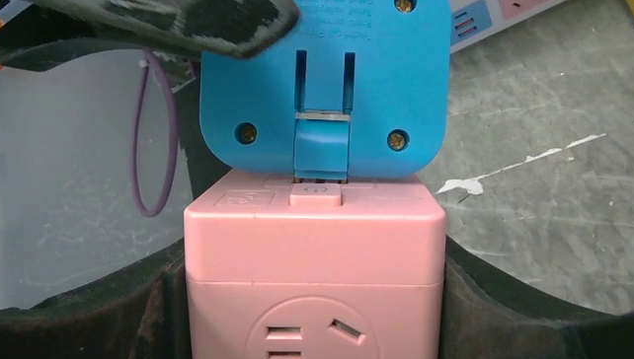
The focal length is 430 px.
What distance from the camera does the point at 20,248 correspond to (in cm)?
58.1

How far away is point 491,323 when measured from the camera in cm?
6.9

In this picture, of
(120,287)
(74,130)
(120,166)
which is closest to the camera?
(120,287)

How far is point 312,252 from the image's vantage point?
0.092m

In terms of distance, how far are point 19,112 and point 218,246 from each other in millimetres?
682

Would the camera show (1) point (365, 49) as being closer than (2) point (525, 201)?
Yes

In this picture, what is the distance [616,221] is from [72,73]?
62.3 centimetres

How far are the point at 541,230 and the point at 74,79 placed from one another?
57.4 centimetres

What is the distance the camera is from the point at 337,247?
0.300ft

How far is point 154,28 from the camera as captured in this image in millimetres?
70

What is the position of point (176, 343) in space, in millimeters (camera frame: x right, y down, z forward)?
(-31, 37, 98)

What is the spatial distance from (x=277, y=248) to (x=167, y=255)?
0.031 metres

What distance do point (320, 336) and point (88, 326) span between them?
0.157 feet

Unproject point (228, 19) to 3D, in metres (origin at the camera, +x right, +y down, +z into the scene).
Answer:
(-0.014, -0.026, 0.069)

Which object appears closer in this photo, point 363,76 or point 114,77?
point 363,76

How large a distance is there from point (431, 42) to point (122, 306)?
8.7 centimetres

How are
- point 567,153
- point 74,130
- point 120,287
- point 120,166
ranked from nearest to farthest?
point 120,287 → point 567,153 → point 120,166 → point 74,130

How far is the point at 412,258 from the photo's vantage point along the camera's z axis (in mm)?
92

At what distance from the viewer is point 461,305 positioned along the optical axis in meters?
0.086

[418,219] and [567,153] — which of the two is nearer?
[418,219]

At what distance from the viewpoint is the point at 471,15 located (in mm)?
279

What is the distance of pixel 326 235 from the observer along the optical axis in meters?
0.091

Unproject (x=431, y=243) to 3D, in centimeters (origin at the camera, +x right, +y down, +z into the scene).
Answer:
(2.5, 1.4, 9.1)
